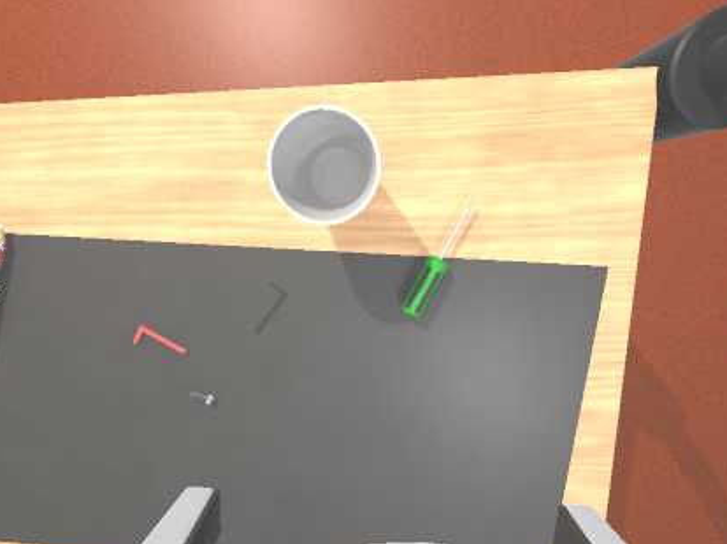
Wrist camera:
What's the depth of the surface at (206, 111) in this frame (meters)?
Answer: 0.388 meters
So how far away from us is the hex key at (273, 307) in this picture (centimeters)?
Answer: 41.0 centimeters
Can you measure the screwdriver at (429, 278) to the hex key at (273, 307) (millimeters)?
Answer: 155 millimeters
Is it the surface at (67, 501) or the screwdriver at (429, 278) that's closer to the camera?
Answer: The screwdriver at (429, 278)
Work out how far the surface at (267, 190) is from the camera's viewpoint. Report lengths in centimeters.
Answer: 39.6 centimeters
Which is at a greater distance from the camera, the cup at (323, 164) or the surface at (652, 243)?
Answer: The surface at (652, 243)
